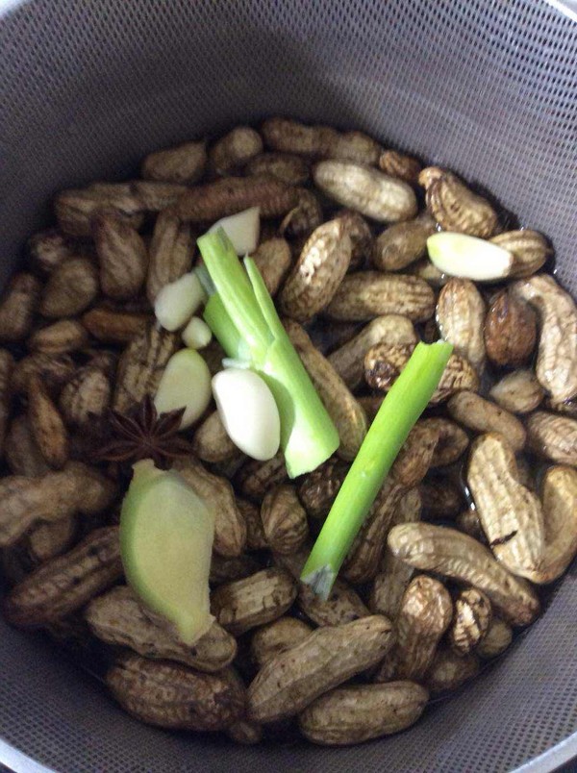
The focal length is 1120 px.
How long would the scallion segment at [374, 462] be if I held it up to a ruler? (Unit: mm) -> 70
What's the end-to-end length of the peeled garlic clove at [248, 412]? (Unit: mm) -> 25
Width across the peeled garlic clove at [248, 412], please. (Unit: mm) -> 14
how long the raw peanut in shell at [464, 567] is? (Unit: mm) -> 43
What's the grasp width for the scallion segment at [374, 462]? (Unit: mm) -> 9
distance from camera to the peeled garlic clove at [248, 412]? (Unit: mm) -> 283
